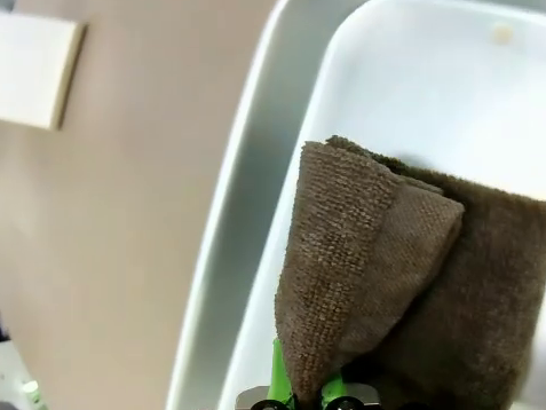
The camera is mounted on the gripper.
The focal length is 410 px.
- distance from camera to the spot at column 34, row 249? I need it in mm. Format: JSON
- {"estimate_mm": 420}
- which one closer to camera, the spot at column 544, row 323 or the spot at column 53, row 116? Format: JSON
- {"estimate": "spot at column 544, row 323"}
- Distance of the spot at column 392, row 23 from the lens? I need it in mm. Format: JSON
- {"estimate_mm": 154}
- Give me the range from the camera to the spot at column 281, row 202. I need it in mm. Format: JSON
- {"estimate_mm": 185}
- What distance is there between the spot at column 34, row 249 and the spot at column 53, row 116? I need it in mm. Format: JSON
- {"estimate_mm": 156}
